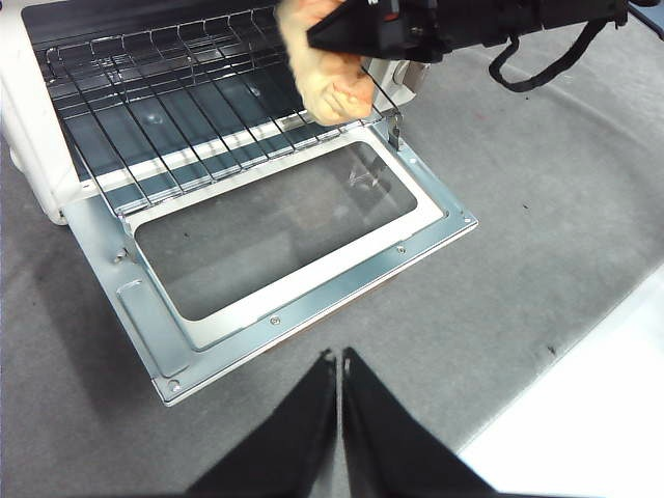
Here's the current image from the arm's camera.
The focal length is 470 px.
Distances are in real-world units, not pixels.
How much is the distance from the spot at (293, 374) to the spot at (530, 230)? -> ~11.5 inches
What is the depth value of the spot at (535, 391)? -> I'd say 15.6 inches.
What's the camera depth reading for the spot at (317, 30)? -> Around 12.0 inches.
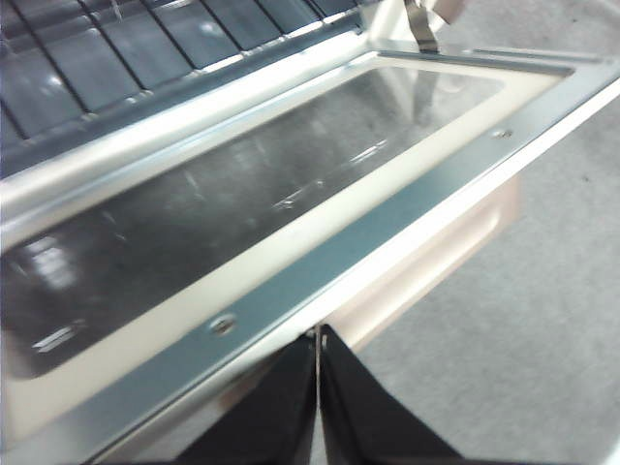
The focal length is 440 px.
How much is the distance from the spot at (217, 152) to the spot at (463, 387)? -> ~7.9 inches
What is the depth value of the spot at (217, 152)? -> I'd say 9.5 inches.
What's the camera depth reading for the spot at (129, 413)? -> Around 3.9 inches.
